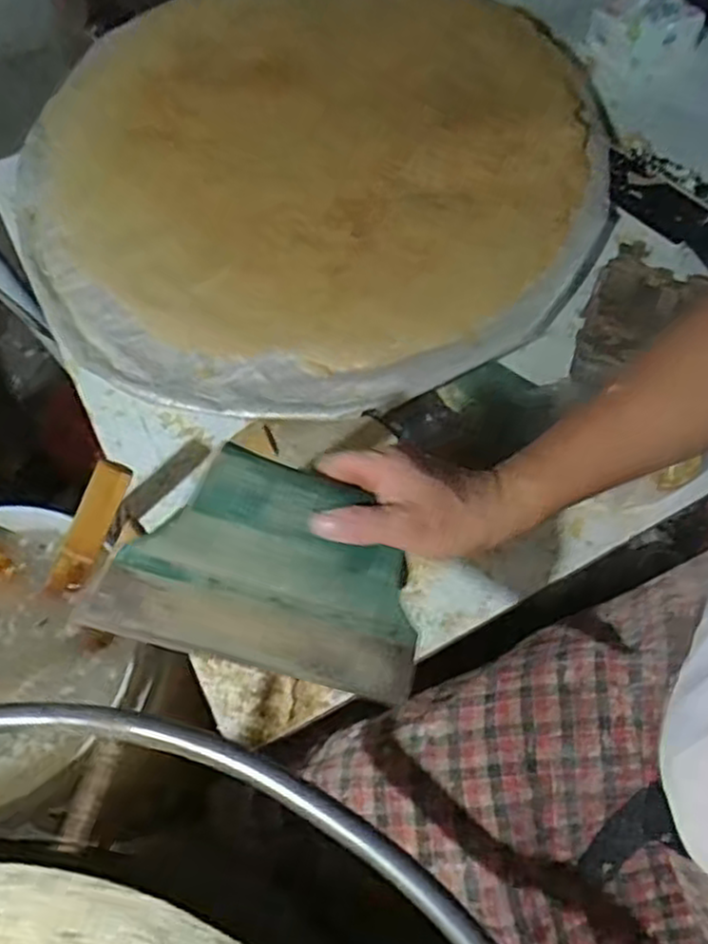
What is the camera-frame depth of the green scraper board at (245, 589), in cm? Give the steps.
Edge pixels: (81, 591), (413, 676)
Real size parallel to the image plane ≈ 20.8 cm
Size in pixels = √((413 - 81)² + (676 - 591)²) = 343 px
Focal length ≈ 740 px
Depth = focal length · real size / size in pixels = 740 · 20.8 / 343 = 44.9 cm
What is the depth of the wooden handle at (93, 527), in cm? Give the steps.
Edge pixels: (118, 464), (60, 594)
Real size parallel to the image plane ≈ 13.4 cm
Size in pixels = √((118 - 60)² + (594 - 464)²) = 142 px
Depth = focal length · real size / size in pixels = 740 · 13.4 / 142 = 69.8 cm
